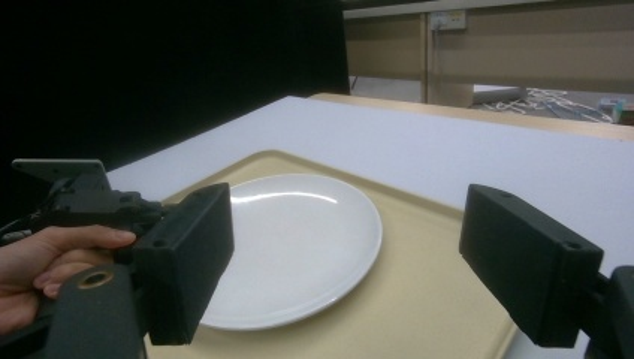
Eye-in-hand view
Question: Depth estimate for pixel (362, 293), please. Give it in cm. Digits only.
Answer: 24.7

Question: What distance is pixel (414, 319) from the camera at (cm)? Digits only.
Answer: 22.3

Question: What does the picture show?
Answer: A white plate sits on a pale yellow tray on a white table, seen between dark gripper jaws with a hand visible at the left.

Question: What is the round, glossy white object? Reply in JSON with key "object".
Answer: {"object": "plate"}

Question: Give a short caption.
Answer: Empty plate on a tray

